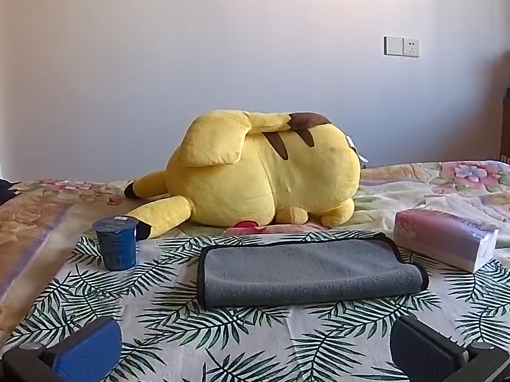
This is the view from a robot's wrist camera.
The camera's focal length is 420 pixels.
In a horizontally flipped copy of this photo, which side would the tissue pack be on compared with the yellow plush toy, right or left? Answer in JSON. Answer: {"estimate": "left"}
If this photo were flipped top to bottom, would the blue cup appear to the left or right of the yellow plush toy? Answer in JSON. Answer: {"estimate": "left"}
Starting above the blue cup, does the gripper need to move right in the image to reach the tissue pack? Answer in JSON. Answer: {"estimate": "yes"}
